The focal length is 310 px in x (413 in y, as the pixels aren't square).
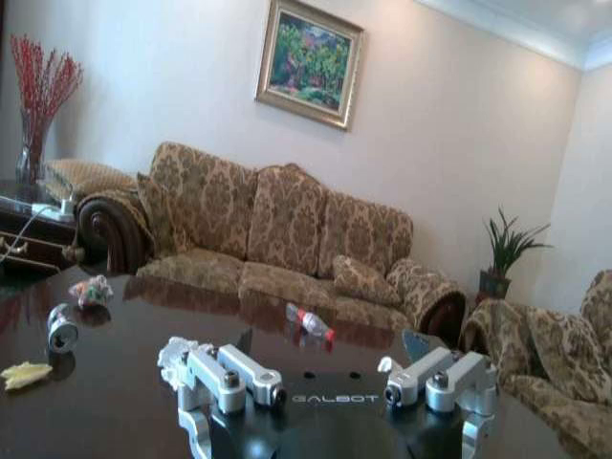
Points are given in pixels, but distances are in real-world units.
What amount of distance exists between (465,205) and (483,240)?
0.325 m

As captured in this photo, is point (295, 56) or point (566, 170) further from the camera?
point (566, 170)

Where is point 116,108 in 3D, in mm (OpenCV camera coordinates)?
(-1475, -716, 2359)

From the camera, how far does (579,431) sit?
1239 millimetres

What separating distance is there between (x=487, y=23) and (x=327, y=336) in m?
2.838

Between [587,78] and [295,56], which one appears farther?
[587,78]

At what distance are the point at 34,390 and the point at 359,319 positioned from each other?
1.471 m

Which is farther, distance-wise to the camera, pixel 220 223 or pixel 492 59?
pixel 492 59

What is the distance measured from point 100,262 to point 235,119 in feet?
4.258

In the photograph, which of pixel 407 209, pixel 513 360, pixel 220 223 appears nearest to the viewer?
pixel 513 360

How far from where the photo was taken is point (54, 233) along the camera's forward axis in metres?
1.628

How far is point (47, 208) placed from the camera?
5.426 feet

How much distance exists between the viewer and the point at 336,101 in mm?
2646

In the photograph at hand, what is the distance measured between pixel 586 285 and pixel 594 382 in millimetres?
1598

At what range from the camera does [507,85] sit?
2.891 metres

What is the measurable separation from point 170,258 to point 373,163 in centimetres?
176.5

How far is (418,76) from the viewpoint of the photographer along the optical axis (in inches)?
108.10

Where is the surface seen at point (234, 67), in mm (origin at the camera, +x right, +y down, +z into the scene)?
(-597, -1000, 2490)

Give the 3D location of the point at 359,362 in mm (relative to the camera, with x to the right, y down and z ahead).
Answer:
(172, 335, 1073)

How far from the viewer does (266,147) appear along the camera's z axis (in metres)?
2.577

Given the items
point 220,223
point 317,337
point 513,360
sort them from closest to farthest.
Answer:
point 317,337, point 513,360, point 220,223

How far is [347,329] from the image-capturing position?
134.1cm

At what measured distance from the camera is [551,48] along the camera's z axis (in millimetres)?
2928
